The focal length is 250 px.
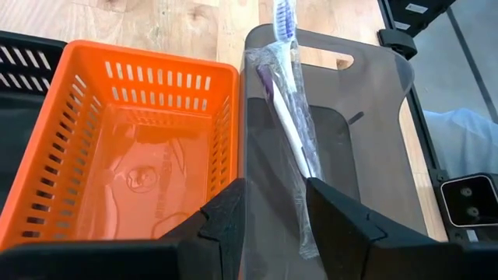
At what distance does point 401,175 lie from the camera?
0.203m

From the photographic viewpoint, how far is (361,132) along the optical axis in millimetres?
248

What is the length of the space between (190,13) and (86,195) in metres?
0.204

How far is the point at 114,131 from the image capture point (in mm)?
201

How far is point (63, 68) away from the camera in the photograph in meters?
0.152

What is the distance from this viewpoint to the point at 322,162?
0.795ft

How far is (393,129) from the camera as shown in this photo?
0.209 meters

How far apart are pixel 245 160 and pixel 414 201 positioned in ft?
0.455

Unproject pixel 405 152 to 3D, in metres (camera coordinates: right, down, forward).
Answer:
(0.124, 0.008, 0.200)

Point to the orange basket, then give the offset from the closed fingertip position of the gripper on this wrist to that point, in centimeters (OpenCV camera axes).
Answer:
(118, 156), offset (-11.4, -0.8, 8.6)

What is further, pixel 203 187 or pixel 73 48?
pixel 203 187

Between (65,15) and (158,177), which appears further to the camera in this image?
(65,15)

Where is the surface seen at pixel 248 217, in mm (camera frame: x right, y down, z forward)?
(-2, 61, 207)

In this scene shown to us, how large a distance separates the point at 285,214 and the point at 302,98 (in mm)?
100

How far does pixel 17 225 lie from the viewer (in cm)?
12.4

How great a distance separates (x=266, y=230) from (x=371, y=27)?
308 mm

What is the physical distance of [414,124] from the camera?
293 mm

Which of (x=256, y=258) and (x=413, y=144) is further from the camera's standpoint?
(x=413, y=144)
